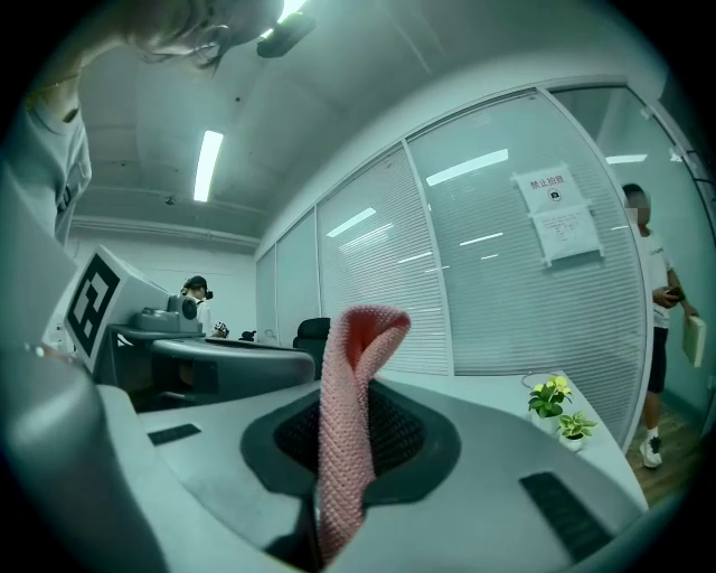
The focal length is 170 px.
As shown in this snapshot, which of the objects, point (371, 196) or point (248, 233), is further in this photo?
point (248, 233)

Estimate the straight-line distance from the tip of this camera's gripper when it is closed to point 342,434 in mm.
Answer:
45

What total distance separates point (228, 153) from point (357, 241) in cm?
234.3

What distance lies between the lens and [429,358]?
0.858 meters

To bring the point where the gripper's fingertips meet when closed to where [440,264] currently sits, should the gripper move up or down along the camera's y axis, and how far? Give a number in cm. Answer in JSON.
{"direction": "up", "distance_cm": 19.7}

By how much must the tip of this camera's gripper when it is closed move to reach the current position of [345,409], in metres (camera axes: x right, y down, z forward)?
(0.001, 0.002, -0.037)

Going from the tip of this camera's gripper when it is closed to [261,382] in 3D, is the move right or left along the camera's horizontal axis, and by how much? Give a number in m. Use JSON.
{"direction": "left", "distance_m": 0.046}

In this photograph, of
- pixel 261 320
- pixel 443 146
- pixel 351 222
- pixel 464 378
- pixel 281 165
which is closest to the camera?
pixel 464 378

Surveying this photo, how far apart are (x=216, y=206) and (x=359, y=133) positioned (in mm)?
2144

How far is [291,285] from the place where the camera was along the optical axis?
190.3 cm

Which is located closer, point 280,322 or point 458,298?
point 458,298

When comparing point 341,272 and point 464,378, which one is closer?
point 464,378

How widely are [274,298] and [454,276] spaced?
2.189 metres

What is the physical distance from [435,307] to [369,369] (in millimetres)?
866

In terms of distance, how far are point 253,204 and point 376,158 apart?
2546 millimetres

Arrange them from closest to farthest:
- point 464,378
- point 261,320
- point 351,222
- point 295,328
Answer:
1. point 464,378
2. point 351,222
3. point 295,328
4. point 261,320

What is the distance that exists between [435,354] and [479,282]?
1.424 feet

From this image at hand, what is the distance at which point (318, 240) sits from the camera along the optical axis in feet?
5.152

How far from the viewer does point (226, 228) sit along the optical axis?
245.7 centimetres

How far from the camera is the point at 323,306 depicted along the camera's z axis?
148.0 centimetres

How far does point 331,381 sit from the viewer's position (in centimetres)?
7.8

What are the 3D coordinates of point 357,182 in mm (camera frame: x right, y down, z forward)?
(-10, -906, 1269)

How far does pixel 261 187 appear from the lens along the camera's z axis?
2.313 meters

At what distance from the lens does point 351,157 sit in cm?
131.7

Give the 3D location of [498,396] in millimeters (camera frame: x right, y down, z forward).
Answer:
(509, 383, 452)

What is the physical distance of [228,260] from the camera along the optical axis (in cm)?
260.7

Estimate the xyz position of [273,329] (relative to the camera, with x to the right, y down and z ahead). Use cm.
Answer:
(-121.9, 54.4, 225.1)
